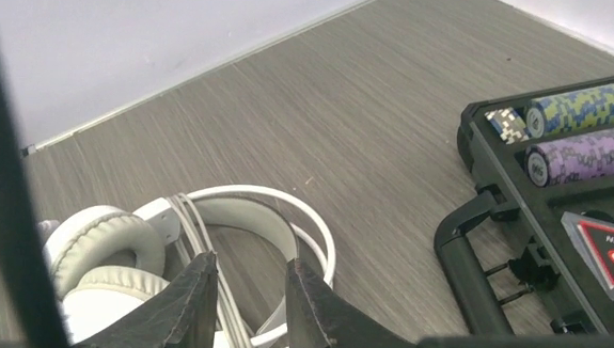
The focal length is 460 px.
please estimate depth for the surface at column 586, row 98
410 mm
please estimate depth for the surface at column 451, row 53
590 mm
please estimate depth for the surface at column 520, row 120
408 mm
